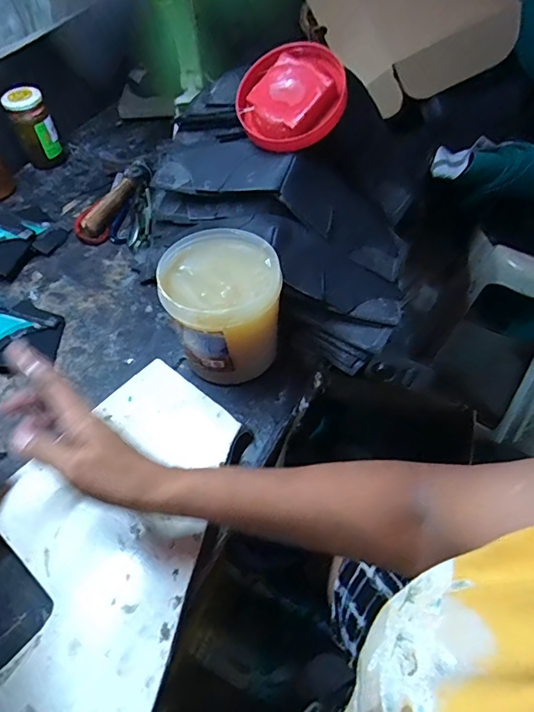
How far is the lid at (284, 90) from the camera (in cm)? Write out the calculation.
Opposite edges: (235, 97), (347, 97)
Actual span ≈ 12.4 cm
Span in the image = 347 - 235 = 112 px
Focal length ≈ 480 px
Depth = focal length * actual span / span in the image = 480 * 12.4 / 112 = 53.1 cm
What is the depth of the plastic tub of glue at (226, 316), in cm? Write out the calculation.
Opposite edges: (219, 229), (220, 385)
Actual span ≈ 17.0 cm
Span in the image = sqrt((220 - 219)^2 + (385 - 229)^2) = 156 px
Depth = focal length * actual span / span in the image = 480 * 17.0 / 156 = 52.3 cm
